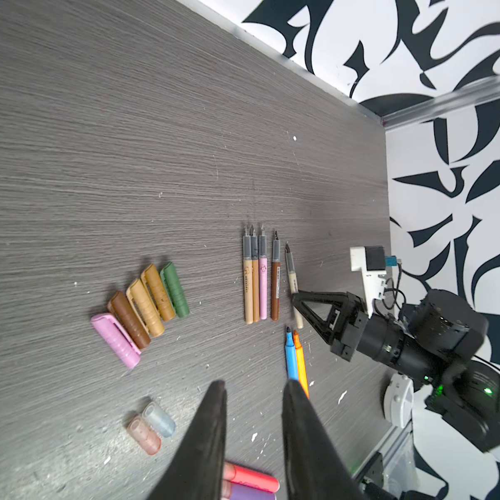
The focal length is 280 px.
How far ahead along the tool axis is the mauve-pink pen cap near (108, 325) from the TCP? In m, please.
around 0.132 m
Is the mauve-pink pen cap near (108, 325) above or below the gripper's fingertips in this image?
above
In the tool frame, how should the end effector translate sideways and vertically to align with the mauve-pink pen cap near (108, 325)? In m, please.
left: 0.128 m and down: 0.090 m
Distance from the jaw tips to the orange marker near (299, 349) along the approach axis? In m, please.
around 0.254 m
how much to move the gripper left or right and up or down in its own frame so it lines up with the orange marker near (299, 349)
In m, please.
right: 0.077 m and down: 0.251 m
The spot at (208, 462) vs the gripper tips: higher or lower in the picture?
lower
